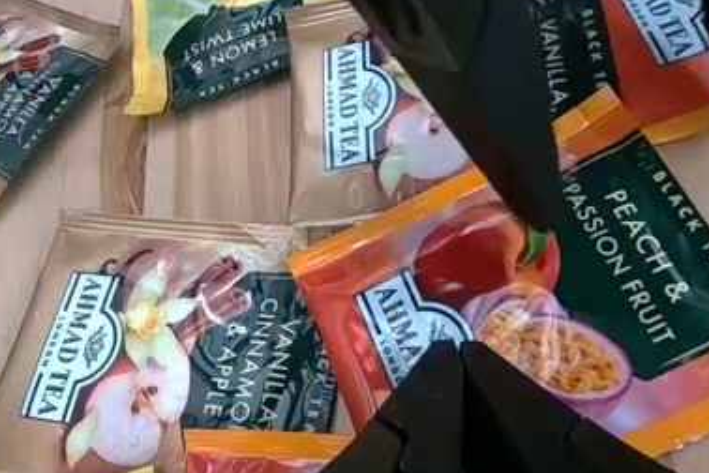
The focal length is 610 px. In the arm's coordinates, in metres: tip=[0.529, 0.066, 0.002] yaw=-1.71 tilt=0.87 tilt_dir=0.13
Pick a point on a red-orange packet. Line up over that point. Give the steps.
Red-orange packet: at (616, 305)
Where the gripper would land: (473, 369)
Error right in the image ≈ 0.027 m
Error up in the image ≈ 0.009 m
Image right, in the arm's axes = (cos(yaw), sin(yaw)) = (cos(-1.71), sin(-1.71)) = (-0.139, -0.990)
Image up, in the arm's axes = (-sin(yaw), cos(yaw)) = (0.990, -0.139)
Move = error right × image right + error up × image up = 0.027 × (-0.139, -0.990) + 0.009 × (0.990, -0.139) = (0.005, -0.028) m
New position = tip + move = (0.529, 0.066) + (0.005, -0.028) = (0.534, 0.038) m
Length of the move = √(0.005² + (-0.028)²) = 0.028 m
Lined up before moving (within 0.02 m)? 0.028 ≥ 0.02, so no
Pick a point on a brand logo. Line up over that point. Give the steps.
Brand logo: at (83, 344)
Where the gripper would land: (473, 369)
Error right in the image ≈ -0.089 m
Error up in the image ≈ 0.011 m
Image right, in the arm's axes = (cos(yaw), sin(yaw)) = (cos(-1.71), sin(-1.71)) = (-0.139, -0.990)
Image up, in the arm's axes = (-sin(yaw), cos(yaw)) = (0.990, -0.139)
Move = error right × image right + error up × image up = -0.089 × (-0.139, -0.990) + 0.011 × (0.990, -0.139) = (0.023, 0.087) m
New position = tip + move = (0.529, 0.066) + (0.023, 0.087) = (0.552, 0.153) m
Length of the move = √(0.023² + 0.087²) = 0.090 m
Lined up before moving (within 0.02 m)? 0.090 ≥ 0.02, so no
